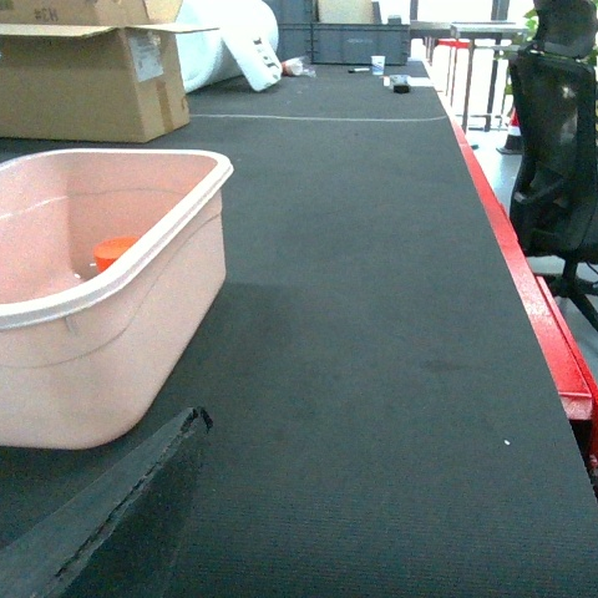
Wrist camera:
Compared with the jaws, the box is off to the left.
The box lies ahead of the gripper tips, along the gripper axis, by 0.169 m.
